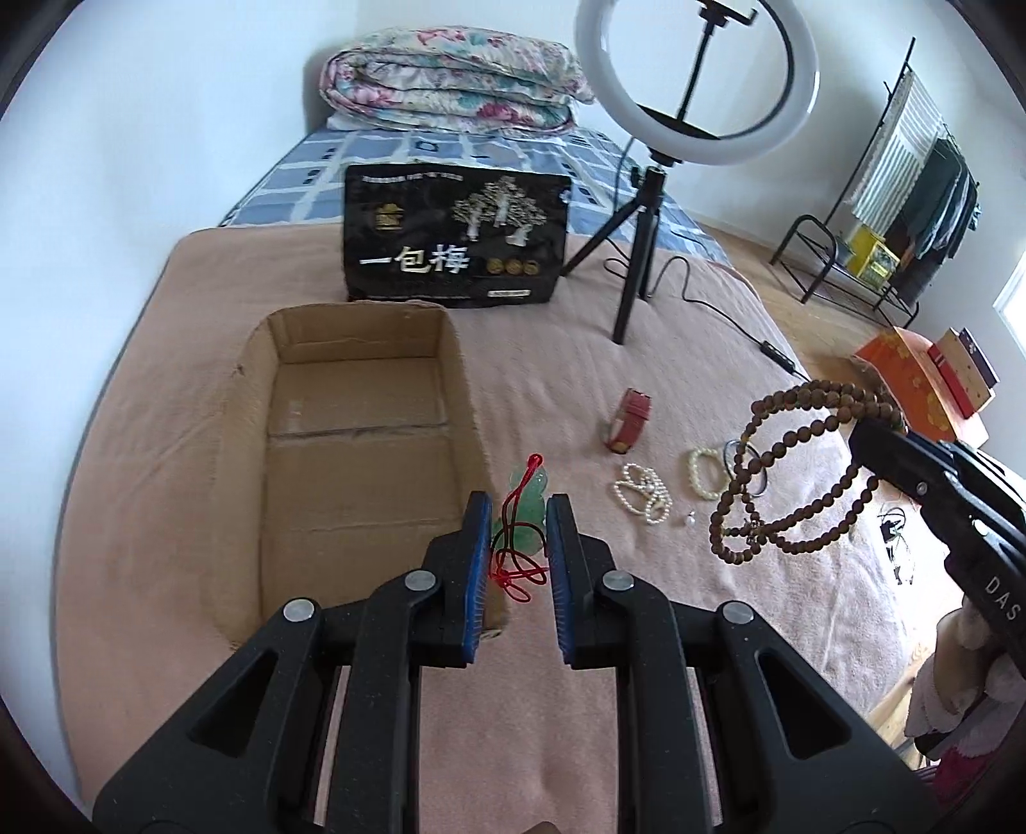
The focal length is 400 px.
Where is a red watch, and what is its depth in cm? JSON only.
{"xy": [631, 421], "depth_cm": 31.9}
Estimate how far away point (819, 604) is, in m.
0.286
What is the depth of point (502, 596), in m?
0.203
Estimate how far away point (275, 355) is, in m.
0.311
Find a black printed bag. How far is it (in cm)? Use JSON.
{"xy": [457, 233], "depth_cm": 37.8}
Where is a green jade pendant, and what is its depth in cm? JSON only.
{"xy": [527, 507], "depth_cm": 12.1}
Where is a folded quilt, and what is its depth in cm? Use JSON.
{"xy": [453, 87], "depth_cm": 79.1}
